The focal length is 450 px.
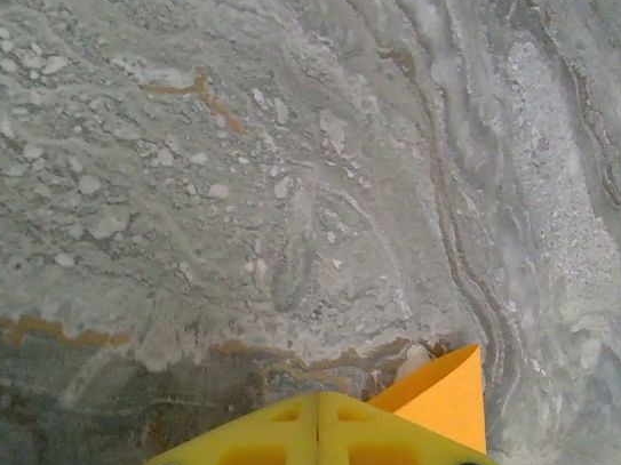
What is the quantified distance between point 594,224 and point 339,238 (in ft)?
0.53

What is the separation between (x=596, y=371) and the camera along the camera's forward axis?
21.9cm

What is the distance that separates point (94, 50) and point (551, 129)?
17.1cm

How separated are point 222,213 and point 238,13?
0.138ft

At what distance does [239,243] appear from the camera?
0.10 meters

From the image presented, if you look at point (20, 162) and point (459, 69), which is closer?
point (20, 162)

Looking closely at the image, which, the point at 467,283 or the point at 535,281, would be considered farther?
the point at 535,281

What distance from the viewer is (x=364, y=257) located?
0.389 ft

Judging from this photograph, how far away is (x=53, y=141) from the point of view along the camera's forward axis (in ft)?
0.24

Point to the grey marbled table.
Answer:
(222, 146)

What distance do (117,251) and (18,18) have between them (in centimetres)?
4.0

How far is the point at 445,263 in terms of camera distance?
0.14 metres

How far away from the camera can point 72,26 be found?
0.248ft

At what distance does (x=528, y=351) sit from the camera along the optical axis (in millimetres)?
176

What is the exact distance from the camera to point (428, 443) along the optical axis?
67mm

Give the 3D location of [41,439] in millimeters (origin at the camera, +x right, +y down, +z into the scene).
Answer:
(-45, 35, 73)

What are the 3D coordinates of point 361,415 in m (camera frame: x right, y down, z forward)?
(0.009, 0.032, 0.078)

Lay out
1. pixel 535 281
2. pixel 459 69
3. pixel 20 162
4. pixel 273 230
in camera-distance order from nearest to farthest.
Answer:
pixel 20 162 < pixel 273 230 < pixel 459 69 < pixel 535 281
